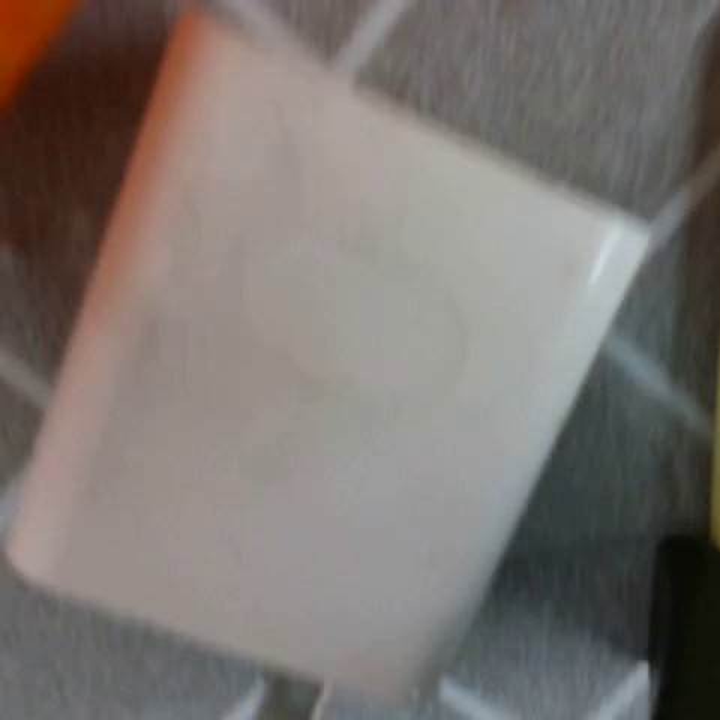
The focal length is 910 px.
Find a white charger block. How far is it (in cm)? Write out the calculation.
Location: (345, 318)
Edges: (181, 634), (419, 121)
Size in pixels = √((419 − 181)² + (634 − 121)²) = 566 px
True size ≈ 5.1 cm
Depth = focal length × true size / size in pixels = 910 × 5.1 / 566 = 8.2 cm
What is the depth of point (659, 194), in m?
0.106
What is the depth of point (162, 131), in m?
0.075
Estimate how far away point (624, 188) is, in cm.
10.5
